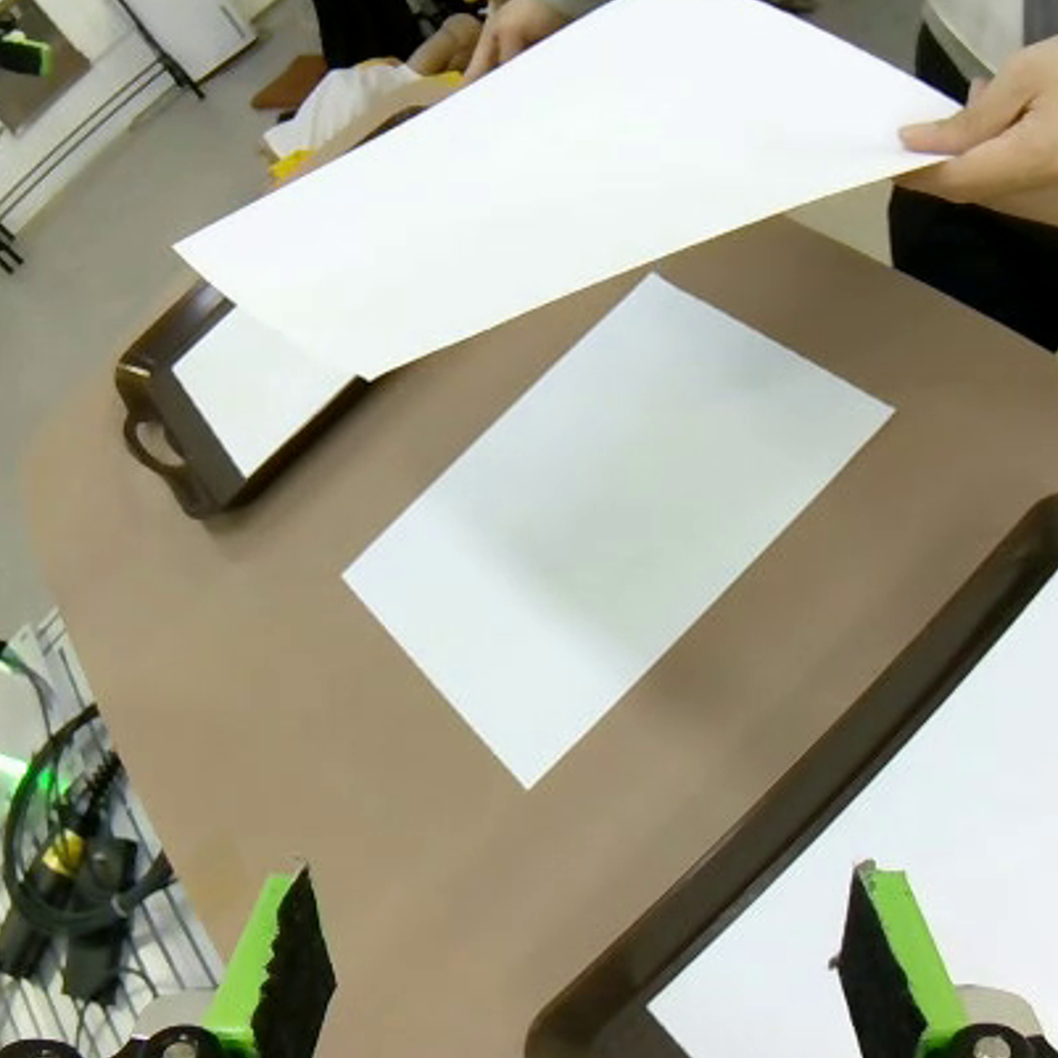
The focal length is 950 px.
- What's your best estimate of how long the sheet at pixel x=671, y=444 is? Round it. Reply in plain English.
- The overall length of the sheet at pixel x=671, y=444 works out to 12 inches.
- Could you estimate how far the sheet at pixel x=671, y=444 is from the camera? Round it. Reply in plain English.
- The sheet at pixel x=671, y=444 has a depth from the camera of 22 inches.
